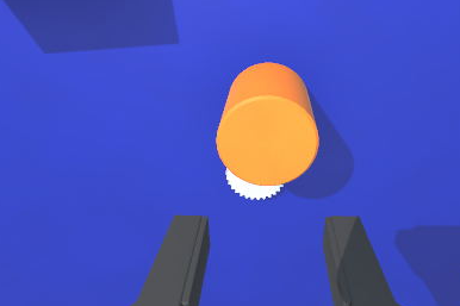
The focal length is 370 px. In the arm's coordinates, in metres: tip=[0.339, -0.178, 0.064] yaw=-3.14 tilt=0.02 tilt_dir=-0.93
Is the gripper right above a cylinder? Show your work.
Cylinder: at (267, 126)
Where the gripper would land: (268, 139)
Offset right in the image: about -0.001 m
Offset up in the image: about 0.008 m
Image right, in the arm's axes = (cos(yaw), sin(yaw)) = (cos(-3.14), sin(-3.14)) = (-1.000, -0.002)
Image up, in the arm's axes = (-sin(yaw), cos(yaw)) = (0.002, -1.000)
Move = offset right * image right + offset up * image up = -0.001 * (-1.000, -0.002) + 0.008 * (0.002, -1.000) = (0.001, -0.008) m
Target = tip + move = (0.339, -0.178) + (0.001, -0.008) = (0.340, -0.186) m
Length of the move = sqrt(0.001^2 + (-0.008)^2) = 0.008 m
Lined up (within 0.02 m)? 0.008 < 0.02, so yes
